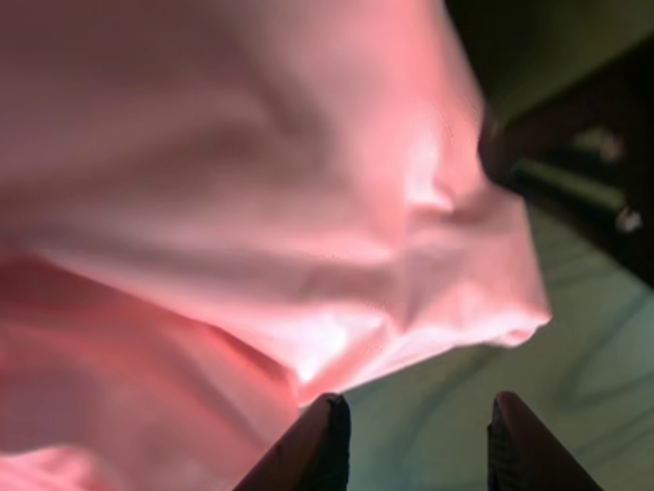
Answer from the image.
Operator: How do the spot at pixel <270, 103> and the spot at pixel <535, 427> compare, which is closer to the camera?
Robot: the spot at pixel <535, 427>
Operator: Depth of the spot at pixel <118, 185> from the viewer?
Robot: about 16.2cm
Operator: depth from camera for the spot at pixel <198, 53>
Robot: about 16.5cm
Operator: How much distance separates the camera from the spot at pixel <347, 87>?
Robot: about 16.8cm
